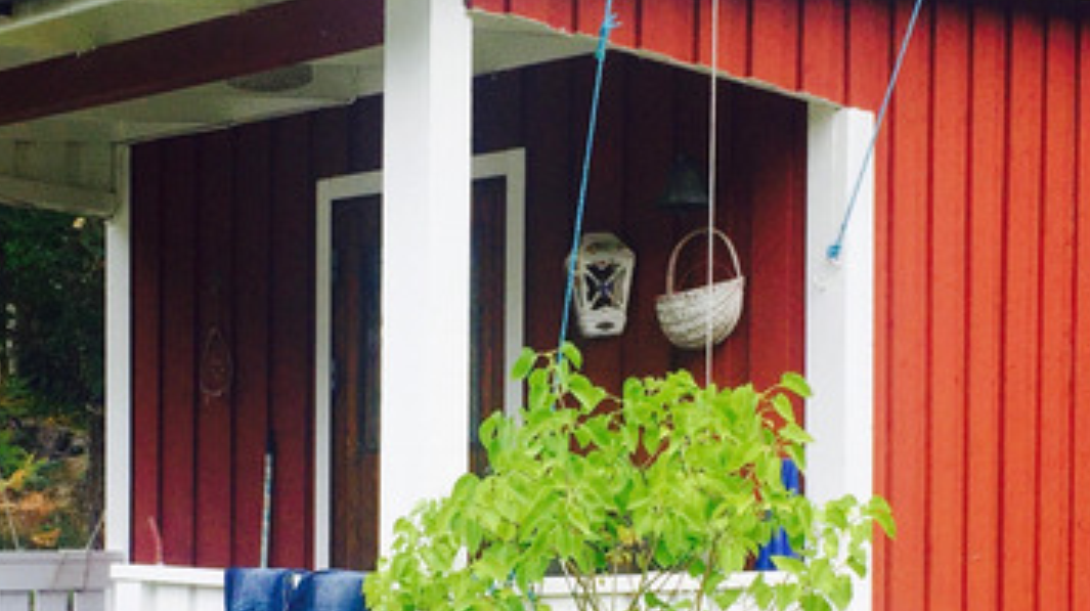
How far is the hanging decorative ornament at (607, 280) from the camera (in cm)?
579.7
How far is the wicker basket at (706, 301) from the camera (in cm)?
538.7
